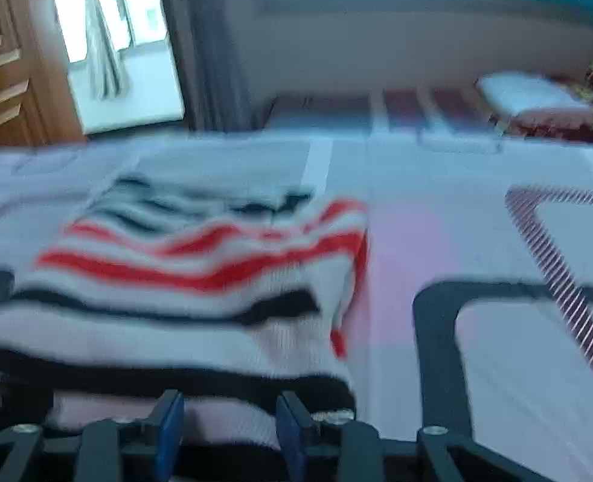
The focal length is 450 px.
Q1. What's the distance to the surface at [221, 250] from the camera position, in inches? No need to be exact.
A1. approx. 10 inches

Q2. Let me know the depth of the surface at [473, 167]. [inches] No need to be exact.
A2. approx. 18 inches

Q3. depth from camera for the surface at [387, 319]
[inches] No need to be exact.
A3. approx. 10 inches

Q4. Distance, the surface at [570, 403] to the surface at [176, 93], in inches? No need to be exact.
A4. approx. 139 inches

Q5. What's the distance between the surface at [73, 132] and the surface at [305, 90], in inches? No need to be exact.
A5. approx. 50 inches

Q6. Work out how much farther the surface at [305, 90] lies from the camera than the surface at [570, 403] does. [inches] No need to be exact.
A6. approx. 67 inches

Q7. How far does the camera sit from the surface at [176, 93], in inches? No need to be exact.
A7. approx. 131 inches

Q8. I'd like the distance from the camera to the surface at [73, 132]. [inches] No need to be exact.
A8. approx. 86 inches

